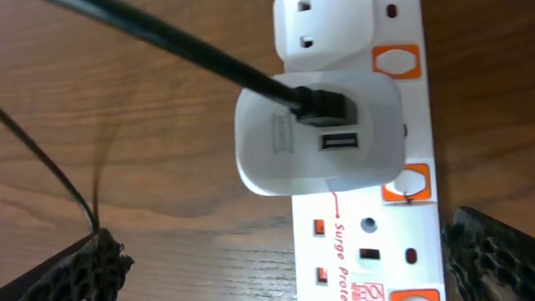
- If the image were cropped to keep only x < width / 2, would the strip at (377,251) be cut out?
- yes
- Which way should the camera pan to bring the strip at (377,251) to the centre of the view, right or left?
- right
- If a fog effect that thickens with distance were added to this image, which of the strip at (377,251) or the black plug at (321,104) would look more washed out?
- the strip
